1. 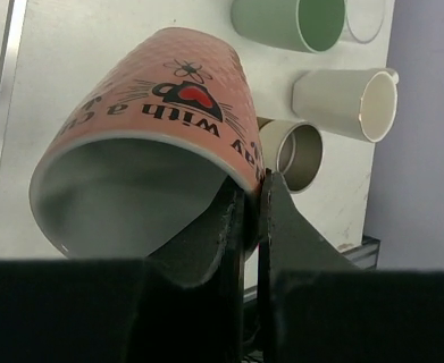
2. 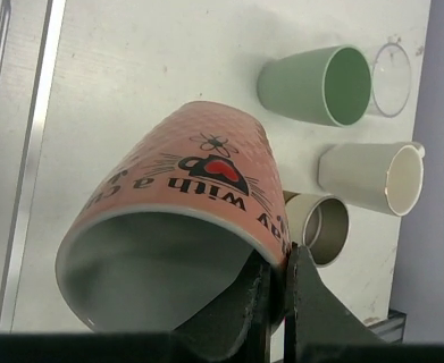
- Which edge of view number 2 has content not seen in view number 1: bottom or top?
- Top.
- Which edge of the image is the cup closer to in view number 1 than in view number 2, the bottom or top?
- Top.
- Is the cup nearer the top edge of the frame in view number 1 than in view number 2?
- Yes.
